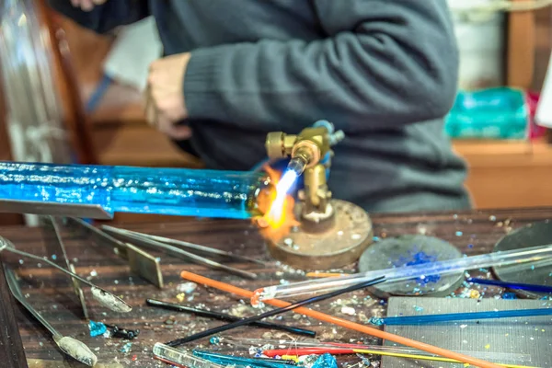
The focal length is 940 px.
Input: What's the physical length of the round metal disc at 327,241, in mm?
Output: 105 mm.
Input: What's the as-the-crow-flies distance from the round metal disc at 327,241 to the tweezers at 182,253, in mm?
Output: 157 mm.
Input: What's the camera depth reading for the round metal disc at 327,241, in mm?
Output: 992 mm.
